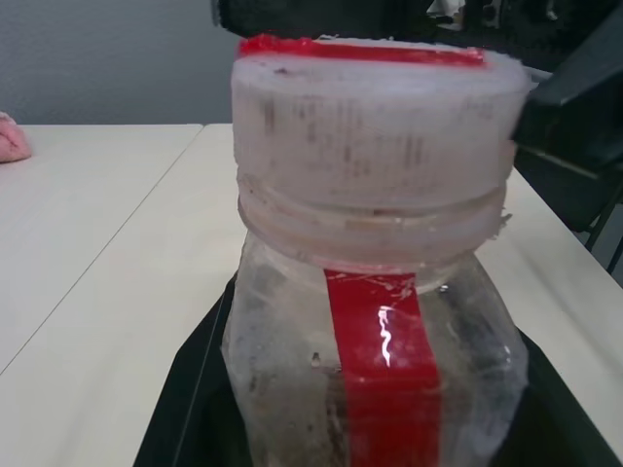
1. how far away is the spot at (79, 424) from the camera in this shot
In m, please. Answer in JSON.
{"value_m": 0.198}
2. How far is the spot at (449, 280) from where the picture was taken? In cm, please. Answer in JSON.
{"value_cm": 6.3}
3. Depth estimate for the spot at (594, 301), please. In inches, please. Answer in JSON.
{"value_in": 10.4}
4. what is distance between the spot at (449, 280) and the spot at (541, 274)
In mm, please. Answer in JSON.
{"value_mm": 271}
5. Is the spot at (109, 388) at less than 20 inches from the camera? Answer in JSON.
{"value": true}
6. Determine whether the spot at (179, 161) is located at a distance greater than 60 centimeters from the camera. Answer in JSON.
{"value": false}
